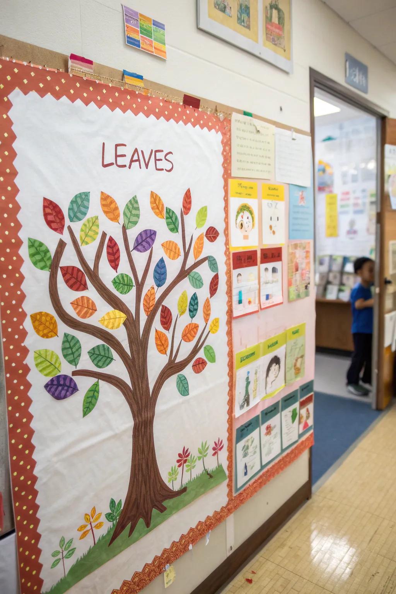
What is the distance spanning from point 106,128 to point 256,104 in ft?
2.83

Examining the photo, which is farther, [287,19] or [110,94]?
[287,19]

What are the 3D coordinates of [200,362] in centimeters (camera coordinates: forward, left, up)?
(153, -1, -24)

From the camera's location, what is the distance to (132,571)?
1329 mm

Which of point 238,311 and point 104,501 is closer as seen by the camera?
point 104,501

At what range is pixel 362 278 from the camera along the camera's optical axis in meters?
3.65

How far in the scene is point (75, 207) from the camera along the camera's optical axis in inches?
43.7

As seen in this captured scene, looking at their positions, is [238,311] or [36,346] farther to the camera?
[238,311]

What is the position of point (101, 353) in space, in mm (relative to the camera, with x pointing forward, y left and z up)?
(1207, 281, -164)

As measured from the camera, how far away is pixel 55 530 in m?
1.12

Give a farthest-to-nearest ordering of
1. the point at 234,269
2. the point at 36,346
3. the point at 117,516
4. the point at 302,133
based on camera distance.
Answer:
the point at 302,133 > the point at 234,269 > the point at 117,516 > the point at 36,346

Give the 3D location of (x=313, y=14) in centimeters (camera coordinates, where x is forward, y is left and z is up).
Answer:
(211, -59, 143)

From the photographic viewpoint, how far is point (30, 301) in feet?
3.40

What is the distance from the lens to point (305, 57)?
6.79 feet

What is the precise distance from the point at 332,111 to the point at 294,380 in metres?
3.33

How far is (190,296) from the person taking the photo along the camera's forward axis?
4.81 ft

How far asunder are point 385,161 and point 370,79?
24.3 inches

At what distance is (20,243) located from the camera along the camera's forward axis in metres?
1.01

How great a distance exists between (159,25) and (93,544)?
1602 mm

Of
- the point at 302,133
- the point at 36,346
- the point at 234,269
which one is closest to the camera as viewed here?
the point at 36,346

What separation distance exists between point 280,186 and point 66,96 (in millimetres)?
1119

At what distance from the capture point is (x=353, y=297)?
3656 millimetres

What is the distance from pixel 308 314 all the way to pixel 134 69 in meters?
1.50
